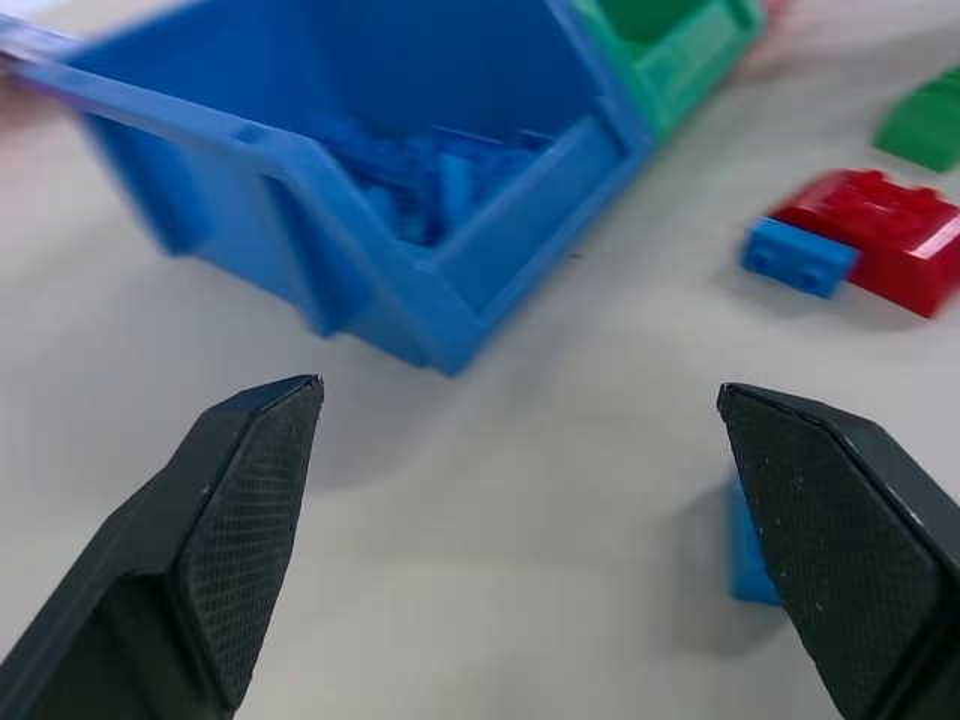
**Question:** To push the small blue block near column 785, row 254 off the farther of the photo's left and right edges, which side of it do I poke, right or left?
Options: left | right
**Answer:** right

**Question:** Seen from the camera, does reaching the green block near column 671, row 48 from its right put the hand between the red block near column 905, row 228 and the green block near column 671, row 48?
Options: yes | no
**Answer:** yes

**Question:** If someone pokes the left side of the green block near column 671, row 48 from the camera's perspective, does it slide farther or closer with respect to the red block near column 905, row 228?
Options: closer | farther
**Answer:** closer

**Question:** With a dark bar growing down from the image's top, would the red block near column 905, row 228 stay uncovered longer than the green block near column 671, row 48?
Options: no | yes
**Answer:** yes

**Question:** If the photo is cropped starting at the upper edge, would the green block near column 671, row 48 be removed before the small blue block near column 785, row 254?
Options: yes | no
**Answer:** yes

